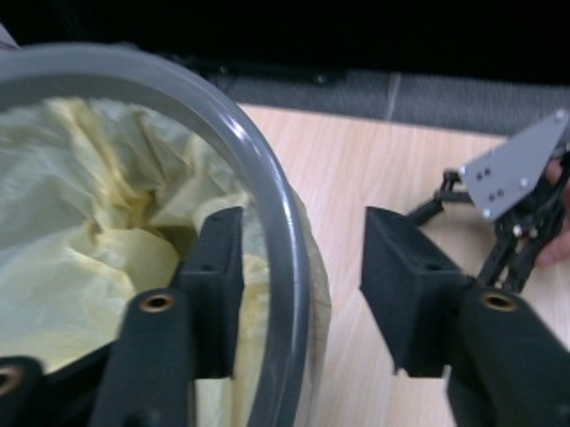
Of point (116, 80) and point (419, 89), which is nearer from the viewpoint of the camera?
point (116, 80)

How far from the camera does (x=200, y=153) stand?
178mm

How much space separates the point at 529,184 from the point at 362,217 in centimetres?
18.5

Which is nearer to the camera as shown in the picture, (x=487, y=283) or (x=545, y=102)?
(x=487, y=283)

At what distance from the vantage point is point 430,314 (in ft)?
0.253

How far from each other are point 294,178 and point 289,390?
410 mm

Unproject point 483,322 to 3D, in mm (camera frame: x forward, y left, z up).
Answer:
(64, -33, -18)

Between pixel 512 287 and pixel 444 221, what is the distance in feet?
0.381

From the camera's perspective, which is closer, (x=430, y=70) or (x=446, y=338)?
(x=446, y=338)

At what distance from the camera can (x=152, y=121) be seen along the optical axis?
0.620ft

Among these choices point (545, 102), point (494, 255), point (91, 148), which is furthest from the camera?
point (545, 102)

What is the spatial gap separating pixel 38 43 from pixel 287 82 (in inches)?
35.39

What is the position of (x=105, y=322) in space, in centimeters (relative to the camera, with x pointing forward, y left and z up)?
(19.9, 9.4, -5.7)

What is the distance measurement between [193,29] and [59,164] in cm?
133.2

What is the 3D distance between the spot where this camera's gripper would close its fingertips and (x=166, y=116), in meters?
0.109

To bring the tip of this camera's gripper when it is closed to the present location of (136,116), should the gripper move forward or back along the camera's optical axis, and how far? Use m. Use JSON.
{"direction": "forward", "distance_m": 0.078}

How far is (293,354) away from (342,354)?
30.1cm

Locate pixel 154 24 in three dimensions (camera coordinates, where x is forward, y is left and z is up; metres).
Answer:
(1.386, 0.477, 0.690)

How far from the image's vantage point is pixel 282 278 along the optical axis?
0.379ft

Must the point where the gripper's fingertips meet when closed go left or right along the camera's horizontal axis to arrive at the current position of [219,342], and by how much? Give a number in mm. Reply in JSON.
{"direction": "left", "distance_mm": 19}

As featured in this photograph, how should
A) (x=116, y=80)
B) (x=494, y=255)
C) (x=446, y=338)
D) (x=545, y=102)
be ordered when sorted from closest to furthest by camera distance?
1. (x=446, y=338)
2. (x=116, y=80)
3. (x=494, y=255)
4. (x=545, y=102)

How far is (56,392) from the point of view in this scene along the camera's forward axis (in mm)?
59

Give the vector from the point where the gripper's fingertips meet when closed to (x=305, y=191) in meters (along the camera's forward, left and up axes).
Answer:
(0.369, -0.019, 0.035)

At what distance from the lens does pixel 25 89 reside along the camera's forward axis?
0.194 metres

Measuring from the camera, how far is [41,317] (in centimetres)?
20.4

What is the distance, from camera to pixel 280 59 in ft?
4.615

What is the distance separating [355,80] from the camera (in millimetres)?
1437
